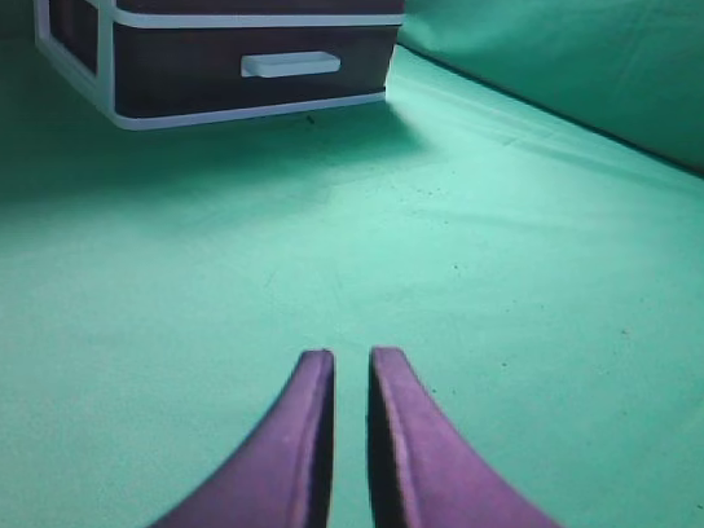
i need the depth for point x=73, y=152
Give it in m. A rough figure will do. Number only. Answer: 0.52
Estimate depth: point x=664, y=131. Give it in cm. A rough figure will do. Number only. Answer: 76
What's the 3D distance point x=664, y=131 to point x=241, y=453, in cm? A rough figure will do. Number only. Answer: 80
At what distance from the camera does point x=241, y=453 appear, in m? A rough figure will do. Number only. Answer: 0.08
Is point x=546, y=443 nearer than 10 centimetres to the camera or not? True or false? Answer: False.
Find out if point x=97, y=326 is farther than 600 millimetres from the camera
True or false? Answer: False.
